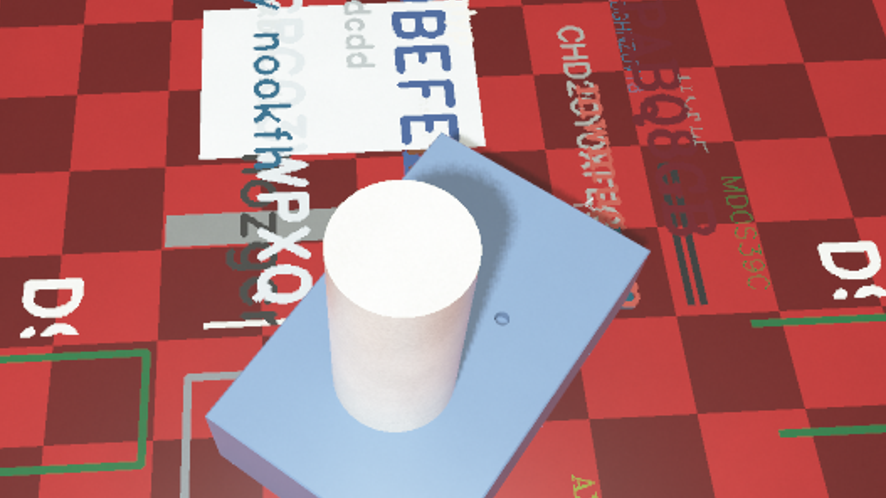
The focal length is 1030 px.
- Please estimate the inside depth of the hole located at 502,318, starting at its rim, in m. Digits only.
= 0.003
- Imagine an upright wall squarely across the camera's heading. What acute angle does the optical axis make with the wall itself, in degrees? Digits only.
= 30
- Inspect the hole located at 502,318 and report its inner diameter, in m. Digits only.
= 0.004
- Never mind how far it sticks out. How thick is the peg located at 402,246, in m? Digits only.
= 0.033
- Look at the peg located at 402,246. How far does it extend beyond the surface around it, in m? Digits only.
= 0.068
